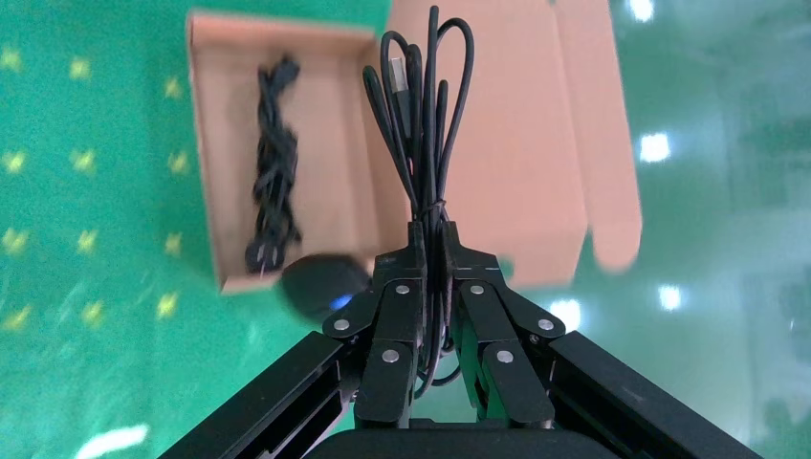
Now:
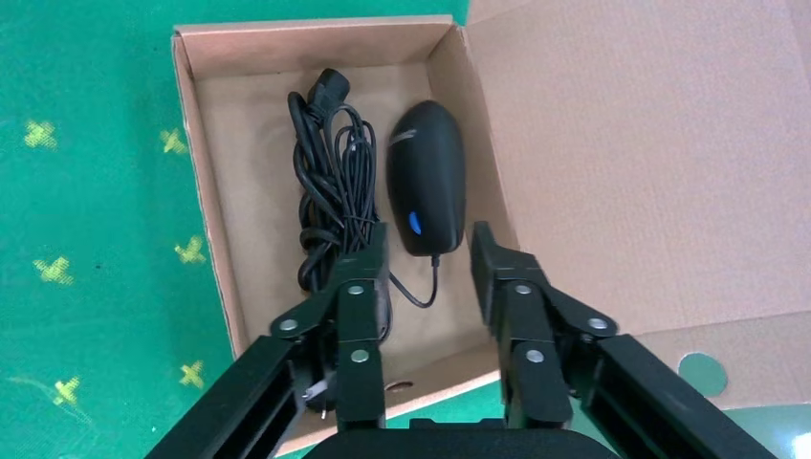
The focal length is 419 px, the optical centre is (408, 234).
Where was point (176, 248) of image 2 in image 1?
[168, 163]
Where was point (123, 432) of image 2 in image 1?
[122, 277]
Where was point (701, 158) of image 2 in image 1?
[510, 142]
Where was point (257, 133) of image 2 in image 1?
[232, 92]
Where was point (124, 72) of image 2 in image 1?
[143, 36]
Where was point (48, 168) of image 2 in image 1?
[85, 93]
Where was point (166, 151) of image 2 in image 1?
[168, 95]
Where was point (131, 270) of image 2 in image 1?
[136, 171]
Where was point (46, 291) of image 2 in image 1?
[77, 175]
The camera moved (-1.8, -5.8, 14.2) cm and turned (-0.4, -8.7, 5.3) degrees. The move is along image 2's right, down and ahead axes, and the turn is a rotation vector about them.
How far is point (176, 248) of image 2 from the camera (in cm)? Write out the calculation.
Same point in image 1: (168, 163)
Lens distortion: small
Corrected for the turn = (168, 163) rotated by (0.4, 8.7, -5.3) degrees = (241, 183)
Shift in x = 241 − 176 = 65 px
Pixels from centre = 241 − 408 = -167 px
Depth = (focal length × move right − pixels from centre × move ahead) / shift = (419 × (-1.8) − (-167) × 14.2) / 65 = (-754.2 − (-2371.4)) / 65 = 1617.2 / 65 = 24.9 cm
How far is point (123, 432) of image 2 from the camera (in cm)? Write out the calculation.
Same point in image 1: (122, 277)
Lens distortion: small
Corrected for the turn = (122, 277) rotated by (0.4, 8.7, -5.3) degrees = (212, 292)
Shift in y = 292 − 432 = -140 px
Pixels from centre = 292 − 234 = 58 px
Depth = (focal length × move down − pixels from centre × move ahead) / shift = (419 × (-5.8) − 58 × 14.2) / (-140) = (-2430.2 − 823.6) / (-140) = -3253.8 / (-140) = 23.2 cm
